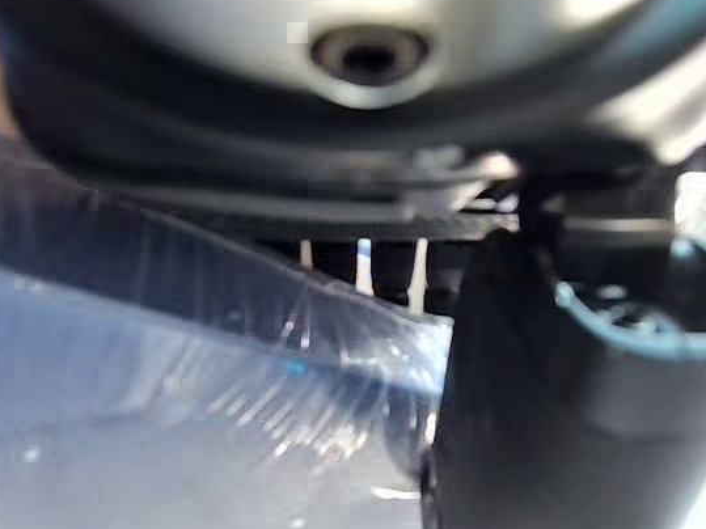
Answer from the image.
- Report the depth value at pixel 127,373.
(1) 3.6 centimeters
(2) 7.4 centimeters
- (2)
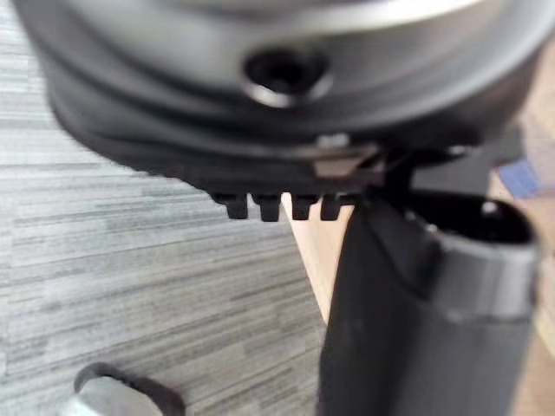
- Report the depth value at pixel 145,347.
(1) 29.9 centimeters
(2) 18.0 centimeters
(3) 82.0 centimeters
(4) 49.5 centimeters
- (4)
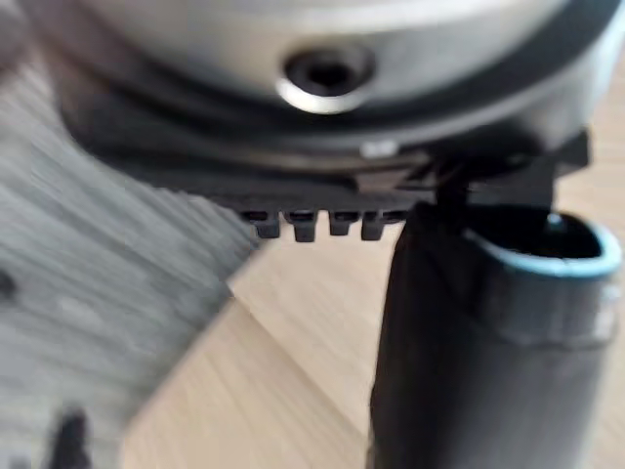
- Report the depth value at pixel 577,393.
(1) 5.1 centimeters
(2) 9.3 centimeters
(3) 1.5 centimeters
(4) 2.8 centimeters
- (1)
